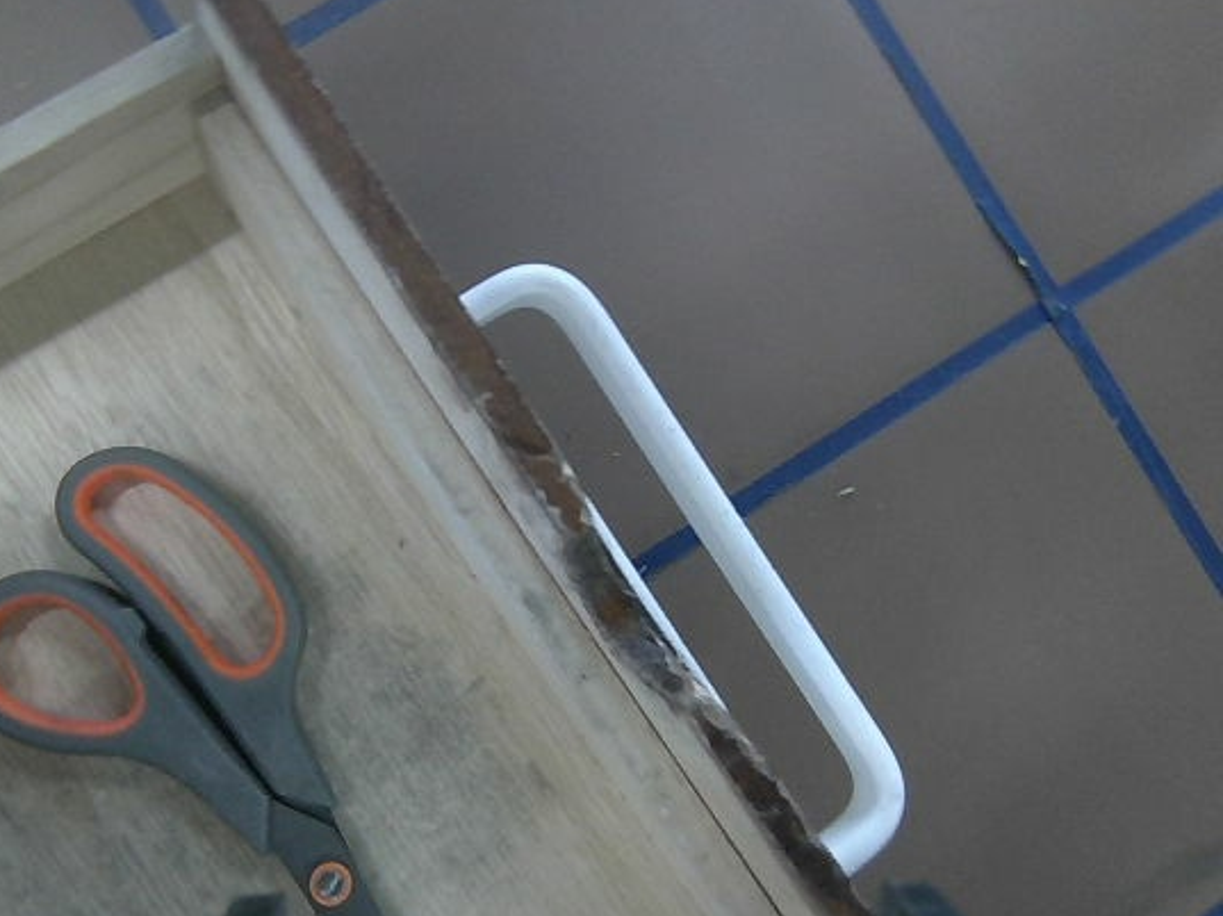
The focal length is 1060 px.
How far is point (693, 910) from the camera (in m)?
0.283
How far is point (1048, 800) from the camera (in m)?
0.413
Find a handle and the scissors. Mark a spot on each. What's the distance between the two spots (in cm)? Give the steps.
Handle: pixel (249, 691), depth ≈ 25.9 cm
Scissors: pixel (208, 718), depth ≈ 25.9 cm
Difference across the image ≈ 1.2 cm
Depth difference = 25.9 − 25.9 = 0.0 cm
Straight-line distance = √(difference across the image² + depth difference²) = √(1.2² + 0.0²) = 1.2 cm
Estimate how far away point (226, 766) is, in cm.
25.7
